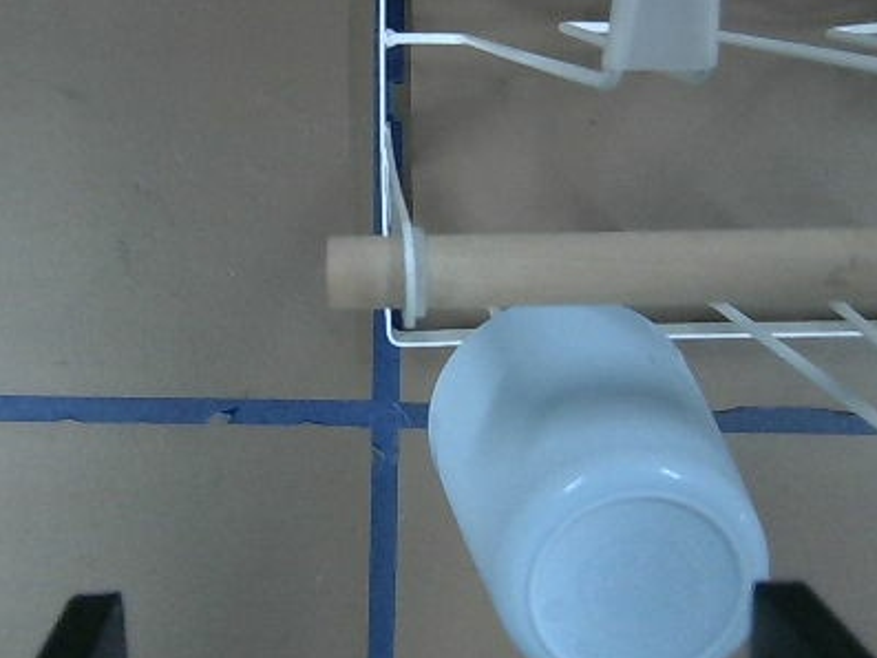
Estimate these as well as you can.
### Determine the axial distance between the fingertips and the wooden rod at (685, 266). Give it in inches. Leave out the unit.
1.1

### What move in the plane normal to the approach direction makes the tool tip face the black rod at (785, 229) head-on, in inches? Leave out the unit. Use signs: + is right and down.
not in this picture

